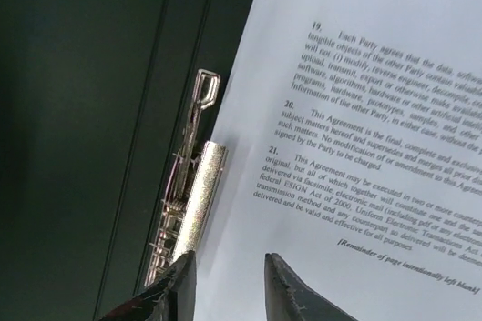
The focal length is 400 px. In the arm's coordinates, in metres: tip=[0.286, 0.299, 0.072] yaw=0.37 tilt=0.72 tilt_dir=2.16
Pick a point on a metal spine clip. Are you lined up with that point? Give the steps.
Metal spine clip: pixel (198, 165)
Going straight down, the gripper lands at: (248, 232)
Offset right in the picture: about -0.024 m
Offset up in the picture: about 0.032 m
Picture right, in the arm's axes = (cos(yaw), sin(yaw)) = (cos(0.37), sin(0.37)) = (0.932, 0.362)
Picture up, in the arm's axes = (-sin(yaw), cos(yaw)) = (-0.362, 0.932)
Move = offset right * picture right + offset up * picture up = -0.024 * (0.932, 0.362) + 0.032 * (-0.362, 0.932) = (-0.034, 0.021) m
New position = tip + move = (0.286, 0.299) + (-0.034, 0.021) = (0.252, 0.320) m
Length of the move = sqrt((-0.034)^2 + 0.021^2) = 0.040 m
Lined up (within 0.02 m)? 0.040 >= 0.02, so no
